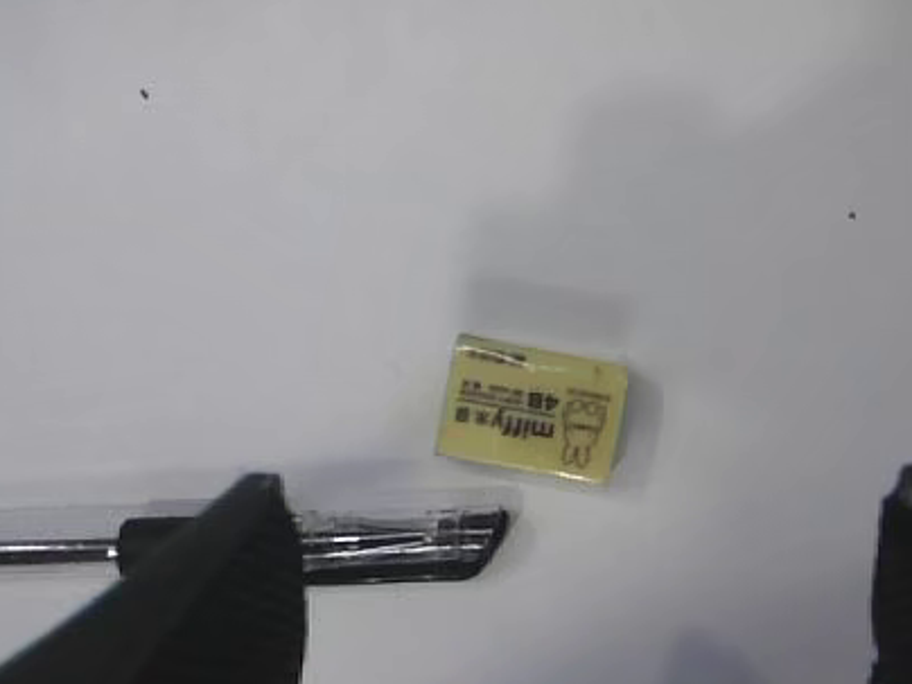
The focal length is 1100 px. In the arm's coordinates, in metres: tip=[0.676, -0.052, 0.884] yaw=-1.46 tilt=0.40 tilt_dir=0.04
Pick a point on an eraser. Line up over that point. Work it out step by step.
Eraser: at (531, 411)
Spot straight below the gripper: (565, 397)
Offset right in the image ≈ -0.006 m
Offset up in the image ≈ -0.002 m
Image right, in the arm's axes = (cos(yaw), sin(yaw)) = (cos(-1.46), sin(-1.46)) = (0.111, -0.994)
Image up, in the arm's axes = (-sin(yaw), cos(yaw)) = (0.994, 0.111)
Move = offset right * image right + offset up * image up = -0.006 * (0.111, -0.994) + (-0.002) * (0.994, 0.111) = (-0.003, 0.006) m
Target = tip + move = (0.676, -0.052) + (-0.003, 0.006) = (0.673, -0.046) m
Length of the move = sqrt((-0.003)^2 + 0.006^2) = 0.007 m
Lined up before the move (within 0.02 m)? 0.007 < 0.02, so yes
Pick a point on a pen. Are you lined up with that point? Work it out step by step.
Pen: at (396, 549)
Spot straight below the gripper: (565, 397)
Offset right in the image ≈ -0.031 m
Offset up in the image ≈ -0.028 m
Image right, in the arm's axes = (cos(yaw), sin(yaw)) = (cos(-1.46), sin(-1.46)) = (0.111, -0.994)
Image up, in the arm's axes = (-sin(yaw), cos(yaw)) = (0.994, 0.111)
Move = offset right * image right + offset up * image up = -0.031 * (0.111, -0.994) + (-0.028) * (0.994, 0.111) = (-0.031, 0.028) m
Target = tip + move = (0.676, -0.052) + (-0.031, 0.028) = (0.645, -0.024) m
Length of the move = sqrt((-0.031)^2 + 0.028^2) = 0.042 m
Lined up (within 0.02 m)? 0.042 >= 0.02, so no
